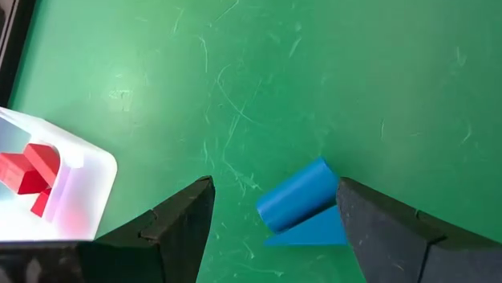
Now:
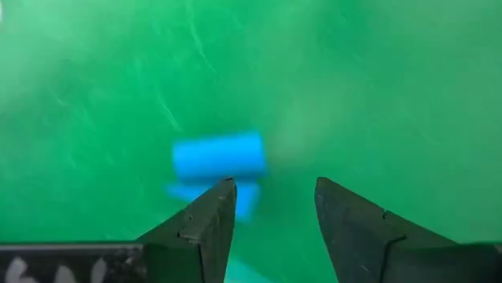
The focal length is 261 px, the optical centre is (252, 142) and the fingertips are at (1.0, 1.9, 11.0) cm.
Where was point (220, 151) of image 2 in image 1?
[298, 190]
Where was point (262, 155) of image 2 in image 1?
[333, 177]
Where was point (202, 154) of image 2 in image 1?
[283, 200]
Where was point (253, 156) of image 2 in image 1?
[326, 181]
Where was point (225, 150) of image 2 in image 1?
[301, 188]
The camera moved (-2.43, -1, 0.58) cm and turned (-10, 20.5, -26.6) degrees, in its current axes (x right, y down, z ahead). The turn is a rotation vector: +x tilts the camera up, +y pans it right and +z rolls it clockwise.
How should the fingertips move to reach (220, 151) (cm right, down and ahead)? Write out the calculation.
Same point in image 1: (298, 190)
Lens distortion: small
With the camera's turn undone = (298, 190) rotated by (10, -20.5, 26.6) degrees = (191, 139)
Disparity in x = 191 − 220 = -29 px
Pixels from centre = 191 − 252 = -61 px
Depth = (focal length × move right − pixels from centre × move ahead) / disparity = (261 × (-2.43) − (-61) × 0.58) / (-29) = (-634.23 − (-35.38)) / (-29) = -598.85 / (-29) = 20.7 cm
Right of the camera = (x − centre x) × depth / focal length = (220 − 252) × 20.7 / 261 = -2.5 cm
Down from the camera = (y − centre y) × depth / focal length = (151 − 142) × 20.7 / 261 = 0.7 cm
From the fingertips = (right, down, depth) − fingertips = (-2.5, 0.7, 20.7) − (1.0, 1.9, 11.0) = (-3.5, -1.2, 9.7) cm
Is that point where the fingertips would close? no
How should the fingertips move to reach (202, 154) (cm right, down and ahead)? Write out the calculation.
Same point in image 1: (283, 200)
Lens distortion: small
With the camera's turn undone = (283, 200) rotated by (10, -20.5, 26.6) degrees = (172, 142)
Disparity in x = 172 − 202 = -30 px
Pixels from centre = 172 − 252 = -80 px
Depth = (focal length × move right − pixels from centre × move ahead) / disparity = (261 × (-2.43) − (-80) × 0.58) / (-30) = (-634.23 − (-46.4)) / (-30) = -587.83 / (-30) = 19.6 cm
Right of the camera = (x − centre x) × depth / focal length = (202 − 252) × 19.6 / 261 = -3.8 cm
Down from the camera = (y − centre y) × depth / focal length = (154 − 142) × 19.6 / 261 = 0.9 cm
From the fingertips = (right, down, depth) − fingertips = (-3.8, 0.9, 19.6) − (1.0, 1.9, 11.0) = (-4.8, -1.0, 8.6) cm
Is that point where the fingertips would close? no
